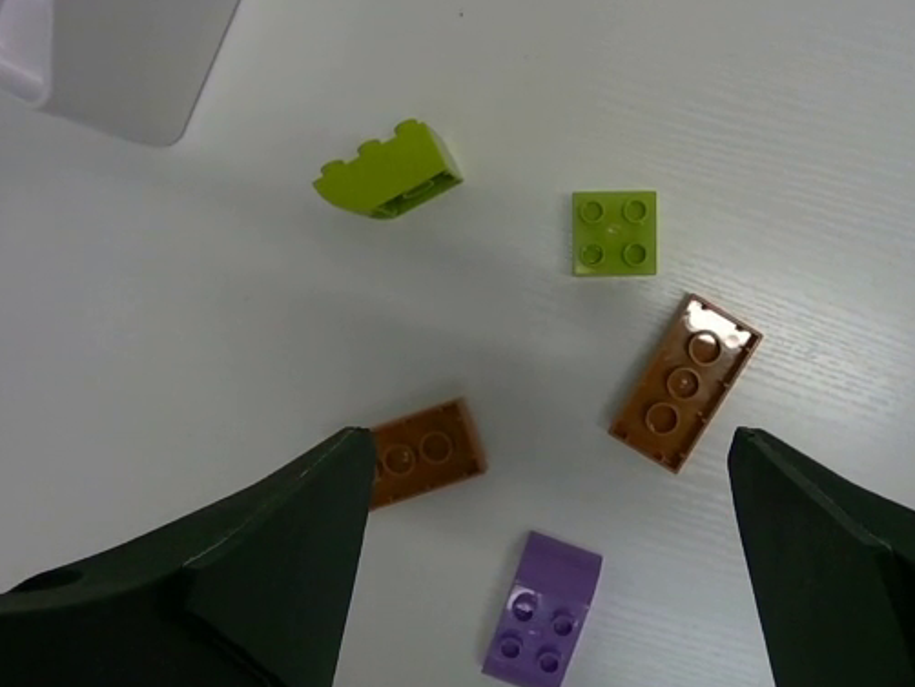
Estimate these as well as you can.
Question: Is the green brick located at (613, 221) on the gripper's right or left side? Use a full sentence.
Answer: Horizontally, the green brick located at (613, 221) is offset from the gripper to the right.

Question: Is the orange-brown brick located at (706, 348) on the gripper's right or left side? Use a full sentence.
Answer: Horizontally, the orange-brown brick located at (706, 348) is offset from the gripper to the right.

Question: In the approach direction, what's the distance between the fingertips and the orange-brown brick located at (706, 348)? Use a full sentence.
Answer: The remaining forward travel before the fingers are even with the orange-brown brick located at (706, 348) is 9.8 centimetres.

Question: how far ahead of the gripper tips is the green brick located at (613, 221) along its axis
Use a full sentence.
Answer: Only counting the approach direction, the green brick located at (613, 221) is forward of the fingertip plane by 12.7 centimetres.

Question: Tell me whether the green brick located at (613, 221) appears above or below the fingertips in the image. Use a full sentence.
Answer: In the image, the green brick located at (613, 221) is above the fingertips.

